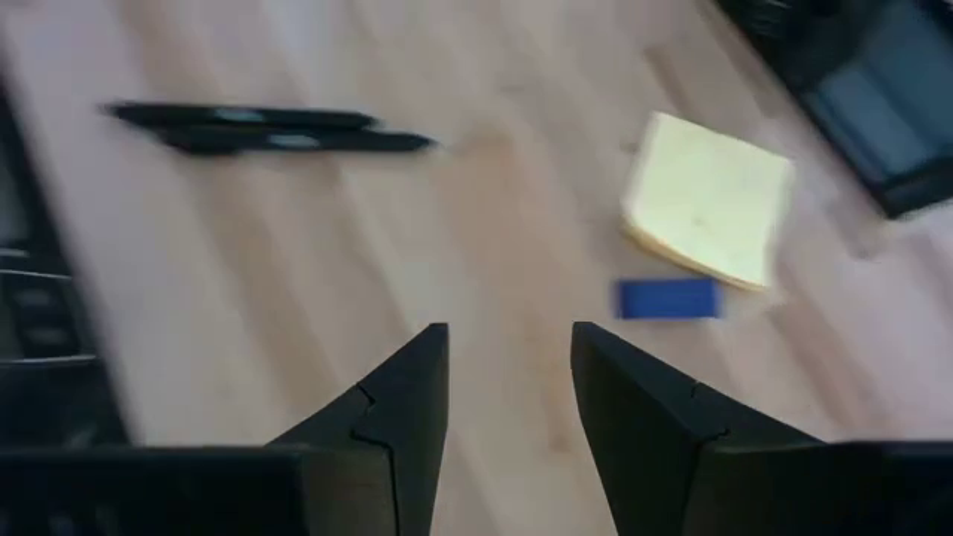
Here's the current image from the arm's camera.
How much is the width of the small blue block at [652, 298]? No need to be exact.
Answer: 2 cm
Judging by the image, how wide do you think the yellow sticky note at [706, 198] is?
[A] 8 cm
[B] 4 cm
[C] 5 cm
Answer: A
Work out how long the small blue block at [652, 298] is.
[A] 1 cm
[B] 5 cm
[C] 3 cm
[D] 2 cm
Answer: B
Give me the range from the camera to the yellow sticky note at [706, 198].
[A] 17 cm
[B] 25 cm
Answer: B
